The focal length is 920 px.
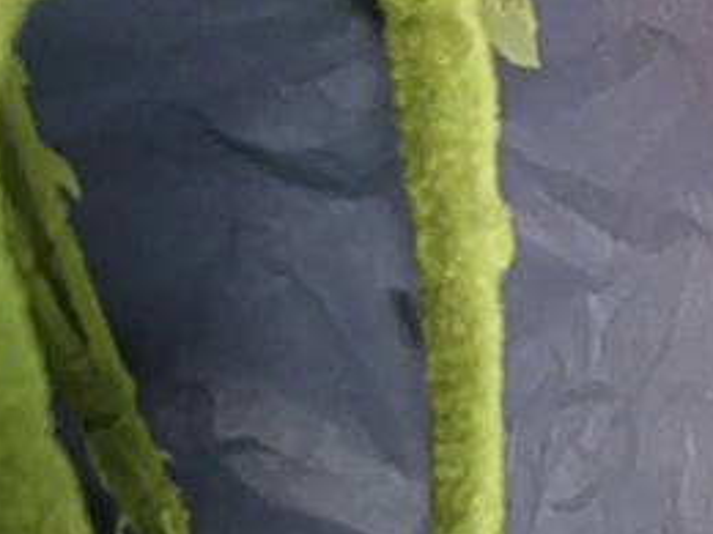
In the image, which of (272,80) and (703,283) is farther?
(703,283)

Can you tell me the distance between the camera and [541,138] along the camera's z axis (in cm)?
17.0

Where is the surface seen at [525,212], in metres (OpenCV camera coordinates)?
(0.031, -0.010, 0.167)

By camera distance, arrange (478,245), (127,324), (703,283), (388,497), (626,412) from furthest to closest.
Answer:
(703,283), (626,412), (388,497), (127,324), (478,245)

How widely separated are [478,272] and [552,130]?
96 mm

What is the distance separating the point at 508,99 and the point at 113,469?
10.0cm

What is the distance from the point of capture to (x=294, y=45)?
129 mm

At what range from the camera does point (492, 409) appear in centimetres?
8.9

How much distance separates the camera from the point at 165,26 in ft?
0.369

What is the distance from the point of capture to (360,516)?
140 mm

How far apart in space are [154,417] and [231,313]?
0.017 m

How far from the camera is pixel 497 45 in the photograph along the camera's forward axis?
0.137m

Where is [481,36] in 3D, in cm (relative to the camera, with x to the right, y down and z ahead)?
(1.1, -2.0, 8.0)

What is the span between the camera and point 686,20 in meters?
0.224

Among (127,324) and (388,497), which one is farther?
(388,497)

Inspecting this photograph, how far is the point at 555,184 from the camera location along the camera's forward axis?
17.3cm

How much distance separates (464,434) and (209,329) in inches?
1.69

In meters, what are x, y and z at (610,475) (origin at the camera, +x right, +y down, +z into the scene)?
(0.058, 0.046, 0.200)

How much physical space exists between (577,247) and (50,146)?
0.368ft

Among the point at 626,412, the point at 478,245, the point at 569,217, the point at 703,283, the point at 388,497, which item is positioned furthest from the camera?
the point at 703,283

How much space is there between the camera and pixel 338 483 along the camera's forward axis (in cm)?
13.7
